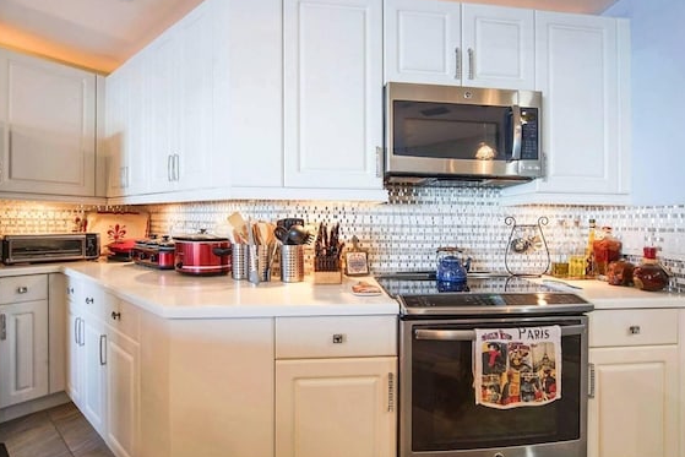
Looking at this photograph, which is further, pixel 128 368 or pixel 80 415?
pixel 80 415

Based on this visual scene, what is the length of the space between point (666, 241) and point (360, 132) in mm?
1494

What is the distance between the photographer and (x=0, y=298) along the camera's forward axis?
217cm

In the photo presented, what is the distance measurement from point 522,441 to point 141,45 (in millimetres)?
3043

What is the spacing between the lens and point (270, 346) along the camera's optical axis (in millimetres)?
1416

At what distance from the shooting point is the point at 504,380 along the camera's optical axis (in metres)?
1.47

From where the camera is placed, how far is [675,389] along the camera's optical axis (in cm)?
157

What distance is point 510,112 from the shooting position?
5.77 ft

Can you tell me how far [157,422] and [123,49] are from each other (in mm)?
2338

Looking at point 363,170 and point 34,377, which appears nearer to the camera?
point 363,170

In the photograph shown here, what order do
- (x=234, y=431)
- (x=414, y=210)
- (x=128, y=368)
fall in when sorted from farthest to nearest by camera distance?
1. (x=414, y=210)
2. (x=128, y=368)
3. (x=234, y=431)

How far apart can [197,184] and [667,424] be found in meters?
2.31

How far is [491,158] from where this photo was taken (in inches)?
69.1

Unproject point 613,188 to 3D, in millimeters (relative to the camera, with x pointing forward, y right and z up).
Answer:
(1872, 1356, 203)

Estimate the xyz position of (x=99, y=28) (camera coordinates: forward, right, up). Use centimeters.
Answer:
(234, -144, 119)

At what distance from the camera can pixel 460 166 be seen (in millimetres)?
1729

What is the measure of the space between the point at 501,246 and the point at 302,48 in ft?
4.88

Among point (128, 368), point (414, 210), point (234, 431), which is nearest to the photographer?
point (234, 431)

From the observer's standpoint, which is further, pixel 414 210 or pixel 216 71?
pixel 414 210

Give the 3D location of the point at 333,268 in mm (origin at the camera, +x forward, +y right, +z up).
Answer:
(1856, -38, -192)

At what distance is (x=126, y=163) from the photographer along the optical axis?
95.9 inches

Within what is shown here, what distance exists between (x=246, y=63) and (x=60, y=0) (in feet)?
4.03

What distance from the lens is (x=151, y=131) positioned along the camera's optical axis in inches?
86.8
